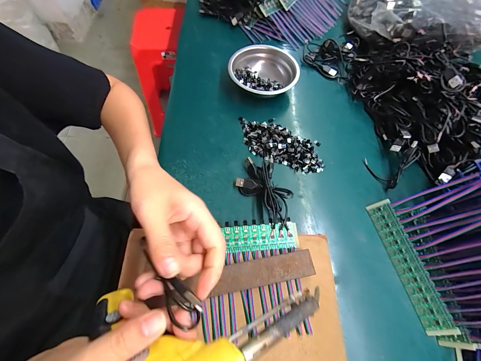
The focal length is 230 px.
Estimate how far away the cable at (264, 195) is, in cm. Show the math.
Endpoints: (247, 157), (284, 227)
Real size: about 11.6 cm
Apparent size = sqrt((284 - 247)^2 + (227 - 157)^2) = 79 px
Depth = focal length * real size / apparent size = 230 * 11.6 / 79 = 33.8 cm
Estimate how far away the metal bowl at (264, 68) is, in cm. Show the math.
Endpoints: (227, 70), (299, 70)
Real size: about 13.7 cm
Apparent size = 299 - 227 = 72 px
Depth = focal length * real size / apparent size = 230 * 13.7 / 72 = 43.8 cm
